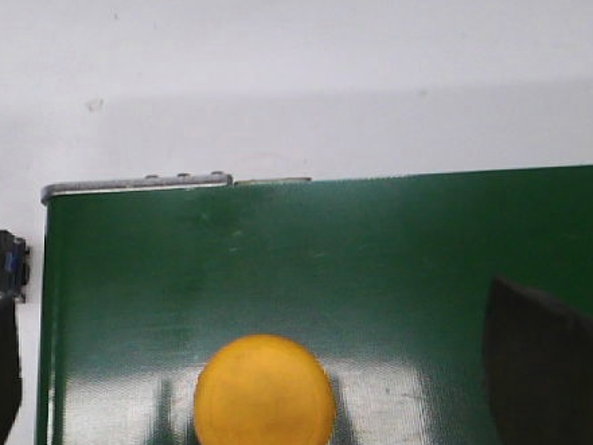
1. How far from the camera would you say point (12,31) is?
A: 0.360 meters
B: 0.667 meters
A
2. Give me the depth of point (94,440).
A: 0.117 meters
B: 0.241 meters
B
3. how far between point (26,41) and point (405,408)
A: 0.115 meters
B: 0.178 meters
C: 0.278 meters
C
